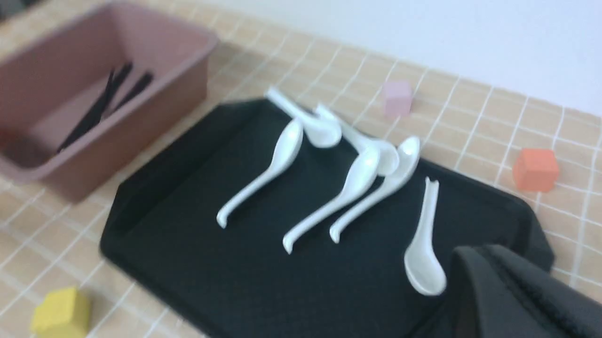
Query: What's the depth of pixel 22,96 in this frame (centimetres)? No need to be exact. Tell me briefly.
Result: 59 centimetres or so.
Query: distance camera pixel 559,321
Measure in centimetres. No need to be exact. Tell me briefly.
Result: 8 centimetres.
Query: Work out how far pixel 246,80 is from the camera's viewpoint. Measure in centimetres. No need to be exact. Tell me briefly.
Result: It's 68 centimetres away.
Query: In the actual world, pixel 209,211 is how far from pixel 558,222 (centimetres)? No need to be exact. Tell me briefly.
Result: Roughly 39 centimetres.
